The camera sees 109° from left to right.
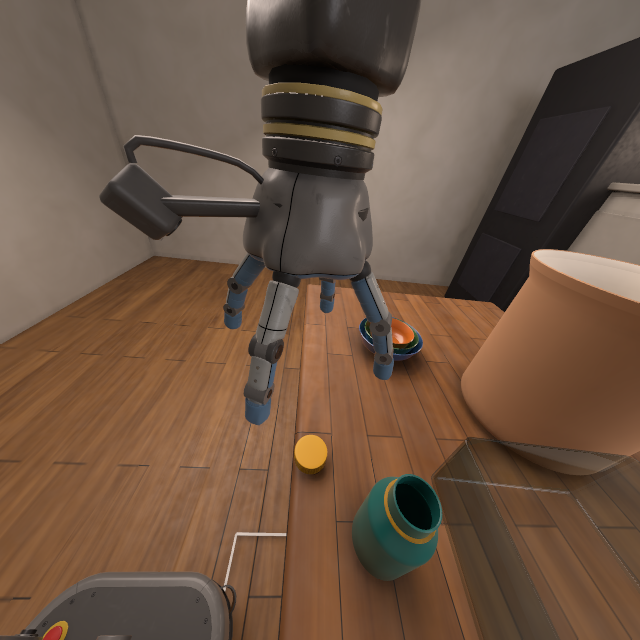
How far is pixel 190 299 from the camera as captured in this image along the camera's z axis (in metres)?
2.099

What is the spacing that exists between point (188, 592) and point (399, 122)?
314.6 centimetres

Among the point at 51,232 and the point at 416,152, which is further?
the point at 416,152

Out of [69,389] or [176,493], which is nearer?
[176,493]

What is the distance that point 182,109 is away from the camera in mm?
2030

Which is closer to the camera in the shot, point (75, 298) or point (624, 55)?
point (624, 55)

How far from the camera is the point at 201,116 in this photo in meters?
2.059

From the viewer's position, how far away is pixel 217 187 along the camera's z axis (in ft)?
7.811

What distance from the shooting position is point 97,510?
2.827ft

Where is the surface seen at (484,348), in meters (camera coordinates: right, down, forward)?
(0.308, 0.053, 0.422)

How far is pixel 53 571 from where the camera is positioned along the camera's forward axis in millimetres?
732

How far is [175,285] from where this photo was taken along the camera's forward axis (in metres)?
2.272

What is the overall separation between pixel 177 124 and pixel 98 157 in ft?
2.424

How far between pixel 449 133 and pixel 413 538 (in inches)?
118.22

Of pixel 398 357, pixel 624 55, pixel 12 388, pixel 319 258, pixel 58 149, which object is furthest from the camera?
pixel 58 149

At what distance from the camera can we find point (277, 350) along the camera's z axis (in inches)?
4.91

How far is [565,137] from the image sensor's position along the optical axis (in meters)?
1.553

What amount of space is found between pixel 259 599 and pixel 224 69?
328.1 centimetres

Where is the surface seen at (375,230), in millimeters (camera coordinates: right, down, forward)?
(652, -1052, 2651)

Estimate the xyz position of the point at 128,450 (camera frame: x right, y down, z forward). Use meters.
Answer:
(-0.880, 0.600, 1.037)

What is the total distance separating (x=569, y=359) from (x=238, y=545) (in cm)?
113.1

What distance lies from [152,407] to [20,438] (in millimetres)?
502

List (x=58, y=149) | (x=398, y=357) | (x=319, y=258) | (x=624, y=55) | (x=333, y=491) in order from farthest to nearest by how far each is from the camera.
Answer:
(x=58, y=149)
(x=624, y=55)
(x=398, y=357)
(x=333, y=491)
(x=319, y=258)
